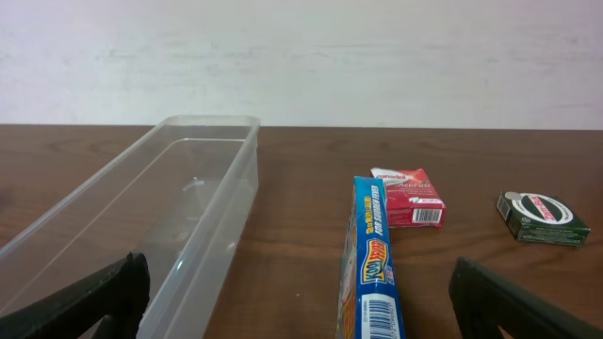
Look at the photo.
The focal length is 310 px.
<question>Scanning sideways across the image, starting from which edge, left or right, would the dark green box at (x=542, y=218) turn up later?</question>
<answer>left</answer>
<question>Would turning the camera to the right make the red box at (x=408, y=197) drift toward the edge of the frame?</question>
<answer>no</answer>
